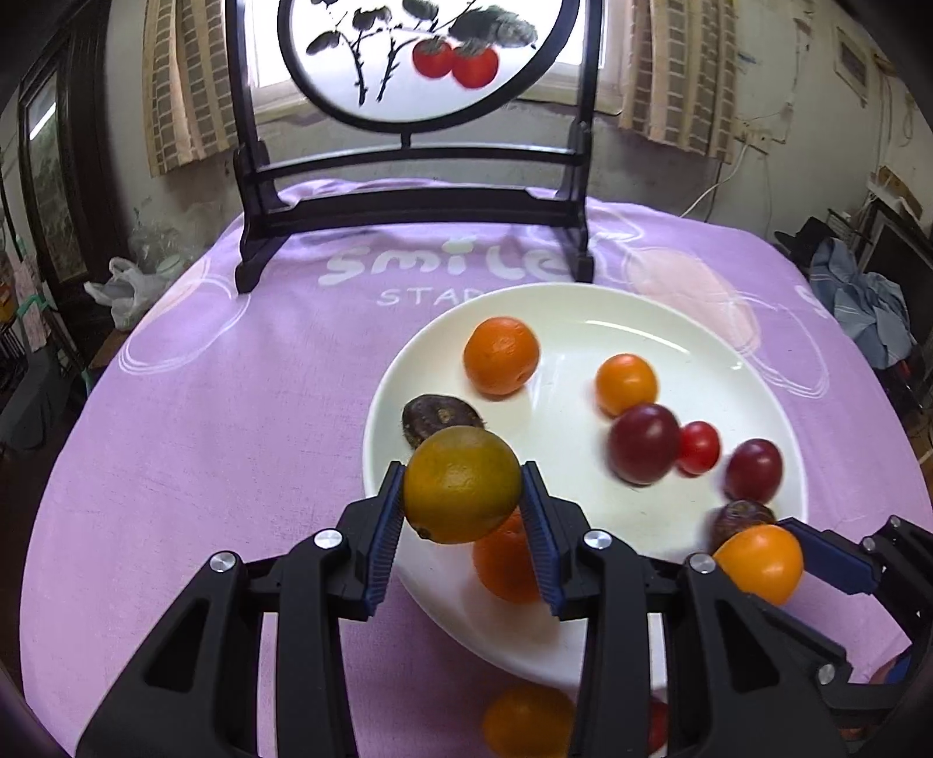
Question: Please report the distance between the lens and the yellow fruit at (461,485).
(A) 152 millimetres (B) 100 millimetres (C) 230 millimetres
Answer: B

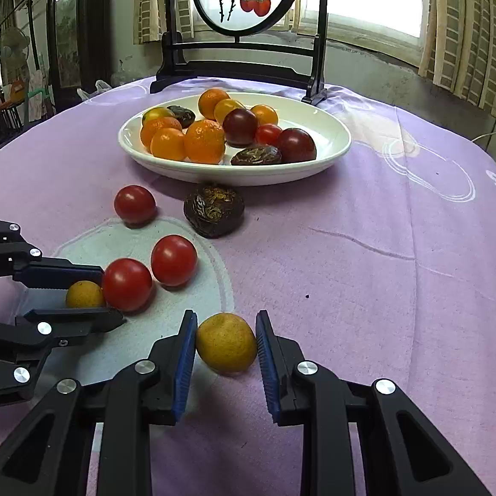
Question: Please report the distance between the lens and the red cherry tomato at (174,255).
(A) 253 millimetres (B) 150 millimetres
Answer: B

